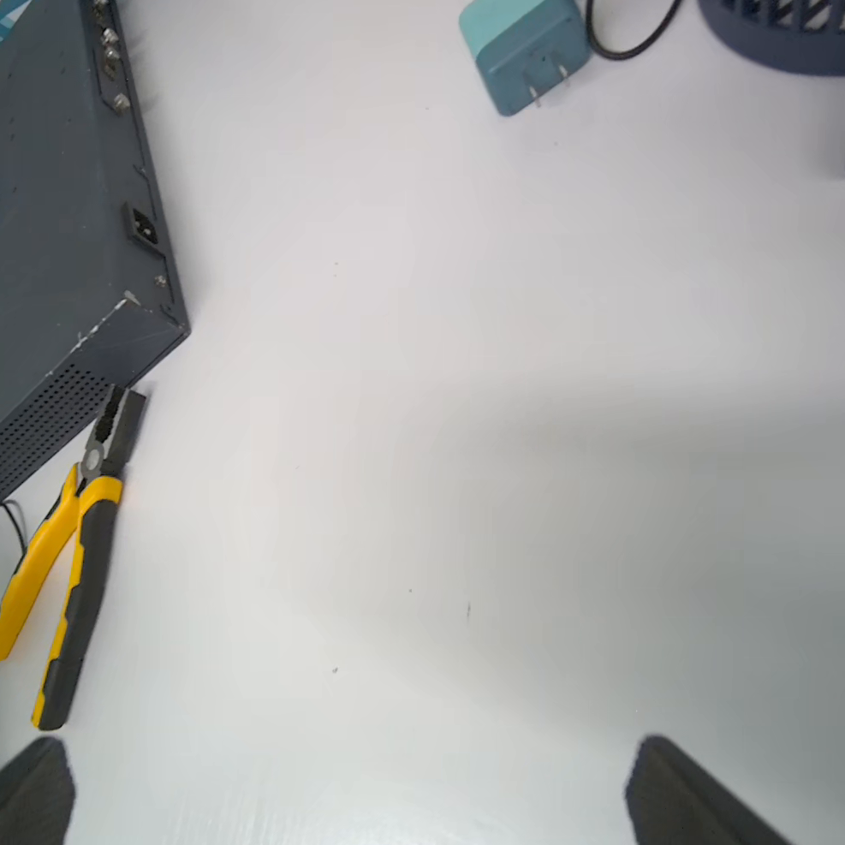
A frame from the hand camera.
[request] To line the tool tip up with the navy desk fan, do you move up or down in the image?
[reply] Up
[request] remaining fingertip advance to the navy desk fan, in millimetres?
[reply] 160 millimeters
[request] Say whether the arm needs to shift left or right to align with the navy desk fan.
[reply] Right
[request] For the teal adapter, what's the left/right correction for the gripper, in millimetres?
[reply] 69 millimeters to the right
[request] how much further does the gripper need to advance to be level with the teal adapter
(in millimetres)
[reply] 217 millimeters
